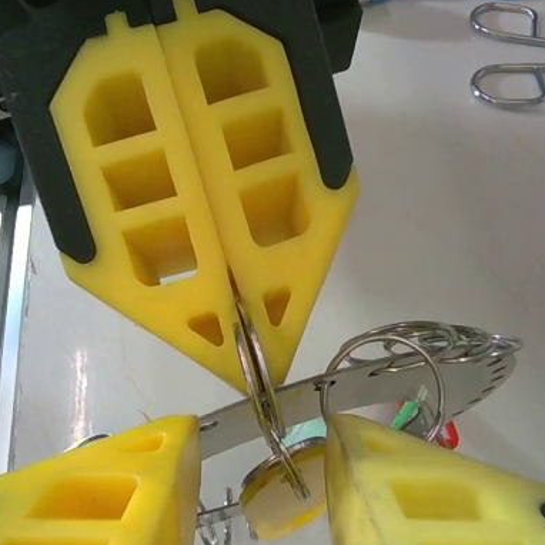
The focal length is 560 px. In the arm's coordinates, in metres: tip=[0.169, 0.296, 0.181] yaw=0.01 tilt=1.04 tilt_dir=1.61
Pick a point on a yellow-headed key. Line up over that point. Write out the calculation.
Yellow-headed key: at (280, 500)
Spot straight below the gripper: (267, 467)
Offset right in the picture ≈ 0.002 m
Offset up in the picture ≈ -0.005 m
Picture right, in the arm's axes = (cos(yaw), sin(yaw)) = (cos(0.01), sin(0.01)) = (1.000, 0.010)
Picture up, in the arm's axes = (-sin(yaw), cos(yaw)) = (-0.010, 1.000)
Move = offset right × picture right + offset up × picture up = 0.002 × (1.000, 0.010) + (-0.005) × (-0.010, 1.000) = (0.002, -0.005) m
Goal = tip + move = (0.169, 0.296) + (0.002, -0.005) = (0.171, 0.291) m
Length of the move = √(0.002² + (-0.005)²) = 0.005 m
Lined up before moving (within 0.02 m)? 0.005 < 0.02, so yes
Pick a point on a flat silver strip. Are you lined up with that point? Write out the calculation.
Flat silver strip: at (226, 418)
Spot straight below the gripper: (267, 467)
Offset right in the picture ≈ -0.008 m
Offset up in the picture ≈ 0.008 m
Picture right, in the arm's axes = (cos(yaw), sin(yaw)) = (cos(0.01), sin(0.01)) = (1.000, 0.010)
Picture up, in the arm's axes = (-sin(yaw), cos(yaw)) = (-0.010, 1.000)
Move = offset right × picture right + offset up × picture up = -0.008 × (1.000, 0.010) + 0.008 × (-0.010, 1.000) = (-0.008, 0.008) m
Goal = tip + move = (0.169, 0.296) + (-0.008, 0.008) = (0.161, 0.304) m
Length of the move = √((-0.008)² + 0.008²) = 0.011 m
Lined up (within 0.02 m)? 0.011 < 0.02, so yes
